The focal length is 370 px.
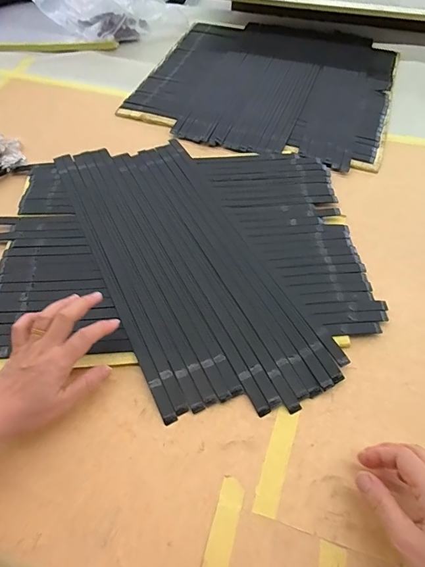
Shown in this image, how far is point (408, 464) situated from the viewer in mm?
324

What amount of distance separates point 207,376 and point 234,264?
0.558 ft

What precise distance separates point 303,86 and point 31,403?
0.789 metres

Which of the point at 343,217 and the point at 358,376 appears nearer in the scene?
the point at 358,376

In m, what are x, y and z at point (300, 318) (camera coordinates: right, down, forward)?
(0.114, 0.045, 0.475)

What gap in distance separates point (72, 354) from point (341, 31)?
1015 mm

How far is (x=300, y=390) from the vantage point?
426 millimetres

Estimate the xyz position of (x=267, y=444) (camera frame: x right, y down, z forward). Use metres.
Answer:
(0.060, 0.174, 0.401)

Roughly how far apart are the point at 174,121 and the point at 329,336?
1.713 feet

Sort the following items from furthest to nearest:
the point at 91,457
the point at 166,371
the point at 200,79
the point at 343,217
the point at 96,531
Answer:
the point at 200,79 → the point at 343,217 → the point at 166,371 → the point at 91,457 → the point at 96,531

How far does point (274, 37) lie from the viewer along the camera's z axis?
941 millimetres

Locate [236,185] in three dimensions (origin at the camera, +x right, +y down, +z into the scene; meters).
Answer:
(0.040, -0.164, 0.620)

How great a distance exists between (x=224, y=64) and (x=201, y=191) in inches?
17.03

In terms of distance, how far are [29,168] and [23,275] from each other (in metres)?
0.241

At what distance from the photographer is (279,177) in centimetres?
63.2

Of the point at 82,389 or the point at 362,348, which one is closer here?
the point at 82,389

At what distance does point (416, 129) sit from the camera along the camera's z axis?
0.719 m

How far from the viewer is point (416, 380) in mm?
443

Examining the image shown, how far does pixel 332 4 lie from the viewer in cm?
96.5

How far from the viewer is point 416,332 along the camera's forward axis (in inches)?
18.62

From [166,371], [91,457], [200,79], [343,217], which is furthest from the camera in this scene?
[200,79]

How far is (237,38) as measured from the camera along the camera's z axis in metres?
0.931
